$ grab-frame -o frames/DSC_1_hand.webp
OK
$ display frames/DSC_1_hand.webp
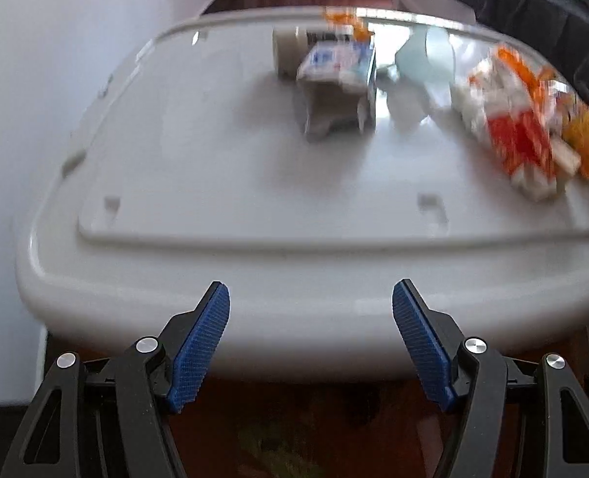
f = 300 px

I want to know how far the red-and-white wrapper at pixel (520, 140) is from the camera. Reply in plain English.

Roughly 16.5 cm from the viewpoint.

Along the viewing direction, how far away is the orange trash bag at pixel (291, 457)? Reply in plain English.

34.2 cm.

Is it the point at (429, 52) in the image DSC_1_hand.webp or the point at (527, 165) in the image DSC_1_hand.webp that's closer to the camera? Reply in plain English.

The closer one is the point at (527, 165) in the image DSC_1_hand.webp.

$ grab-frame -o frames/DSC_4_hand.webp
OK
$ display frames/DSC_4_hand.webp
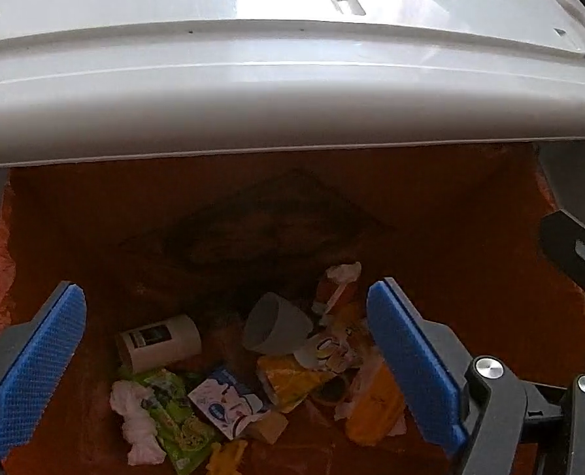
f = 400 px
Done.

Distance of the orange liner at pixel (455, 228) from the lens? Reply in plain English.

Maybe 35.3 cm.

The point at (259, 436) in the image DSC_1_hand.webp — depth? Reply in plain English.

The point at (259, 436) in the image DSC_1_hand.webp sits about 35.9 cm away.

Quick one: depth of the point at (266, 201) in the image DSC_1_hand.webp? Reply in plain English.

It's roughly 19.0 cm from the lens.

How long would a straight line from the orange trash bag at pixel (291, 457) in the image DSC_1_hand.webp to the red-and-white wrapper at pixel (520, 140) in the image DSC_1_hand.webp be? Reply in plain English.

About 45.5 cm apart.

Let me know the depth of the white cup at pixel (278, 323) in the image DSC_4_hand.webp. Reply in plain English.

Estimated at 41.3 cm.

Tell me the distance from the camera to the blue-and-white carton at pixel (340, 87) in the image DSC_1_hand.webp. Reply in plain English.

It's 19.1 cm away.

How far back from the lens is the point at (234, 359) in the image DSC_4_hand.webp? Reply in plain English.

Its depth is about 42.6 cm.

